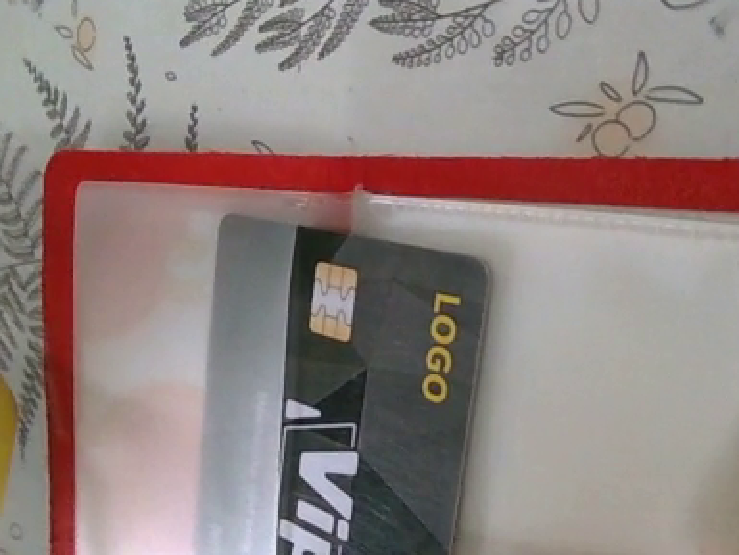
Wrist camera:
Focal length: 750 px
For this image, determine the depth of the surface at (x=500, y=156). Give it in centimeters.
10.8 centimeters
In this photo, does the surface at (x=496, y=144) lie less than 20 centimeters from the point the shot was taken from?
yes
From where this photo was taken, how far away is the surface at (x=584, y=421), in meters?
0.095 meters
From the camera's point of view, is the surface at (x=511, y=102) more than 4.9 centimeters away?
yes
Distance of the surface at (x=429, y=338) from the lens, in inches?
4.2 inches
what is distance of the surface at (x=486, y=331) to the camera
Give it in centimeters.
10.3 centimeters
